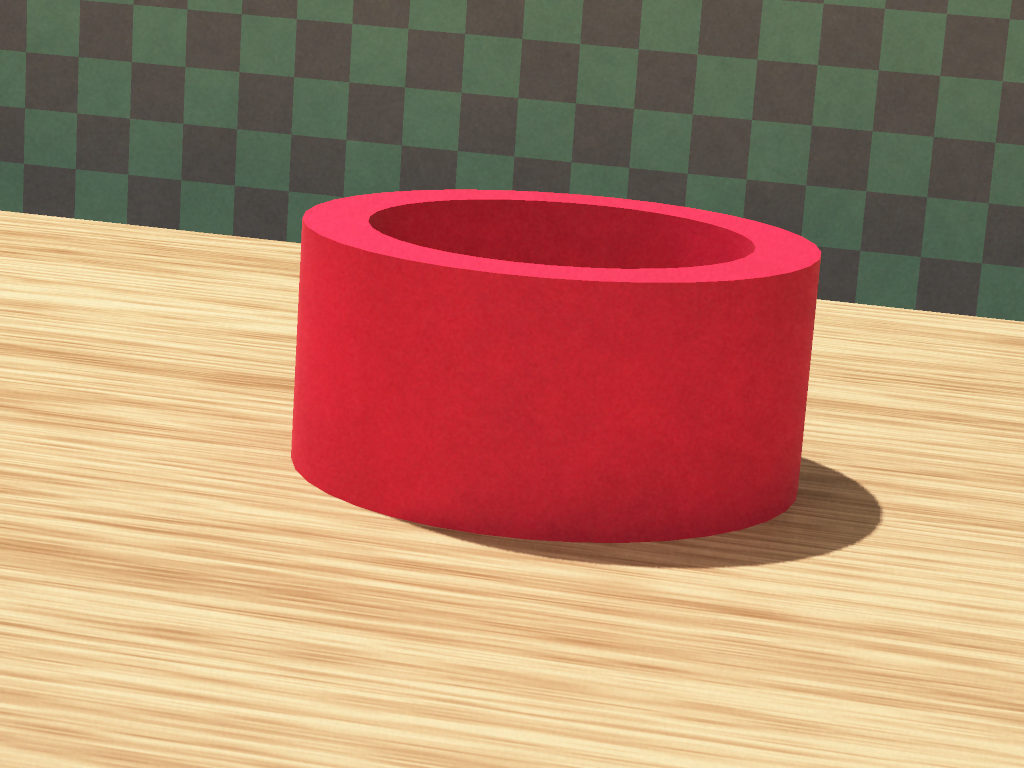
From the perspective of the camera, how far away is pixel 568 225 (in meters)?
0.506

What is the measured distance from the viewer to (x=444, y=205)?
1.630 feet

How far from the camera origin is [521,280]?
0.420m

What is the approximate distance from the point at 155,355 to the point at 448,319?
147mm

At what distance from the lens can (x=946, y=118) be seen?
0.772 metres

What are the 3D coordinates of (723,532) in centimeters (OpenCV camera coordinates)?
(3.9, 2.7, 44.2)

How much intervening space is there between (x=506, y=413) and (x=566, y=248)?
0.090m

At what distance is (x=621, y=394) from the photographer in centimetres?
42.5

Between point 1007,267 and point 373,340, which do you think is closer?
point 373,340

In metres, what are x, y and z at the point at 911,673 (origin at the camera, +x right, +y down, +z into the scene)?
(0.063, 0.045, 0.374)

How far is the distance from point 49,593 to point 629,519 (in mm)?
107

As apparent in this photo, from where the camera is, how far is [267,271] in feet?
2.174

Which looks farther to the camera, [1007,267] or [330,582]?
[1007,267]

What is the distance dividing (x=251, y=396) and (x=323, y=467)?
74 millimetres

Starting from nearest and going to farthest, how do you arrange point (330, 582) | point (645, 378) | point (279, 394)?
point (330, 582) < point (645, 378) < point (279, 394)

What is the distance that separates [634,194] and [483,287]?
0.384 meters

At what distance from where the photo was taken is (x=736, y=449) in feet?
1.442

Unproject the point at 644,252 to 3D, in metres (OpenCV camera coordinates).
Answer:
(0.028, -0.028, 0.503)

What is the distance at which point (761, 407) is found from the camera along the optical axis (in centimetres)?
44.2

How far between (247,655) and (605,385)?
0.094 m

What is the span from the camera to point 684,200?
797mm

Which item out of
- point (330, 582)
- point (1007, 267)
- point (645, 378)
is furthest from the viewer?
point (1007, 267)

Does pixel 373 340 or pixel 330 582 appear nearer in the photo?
pixel 330 582
